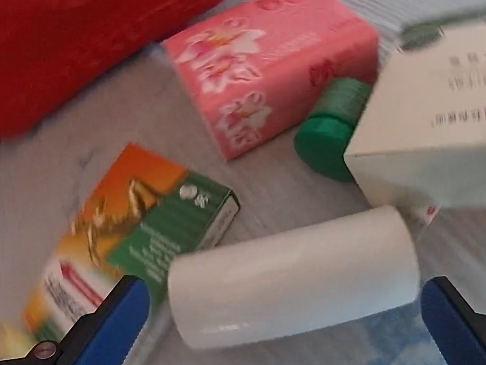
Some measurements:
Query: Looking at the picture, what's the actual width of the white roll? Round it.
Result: 4cm
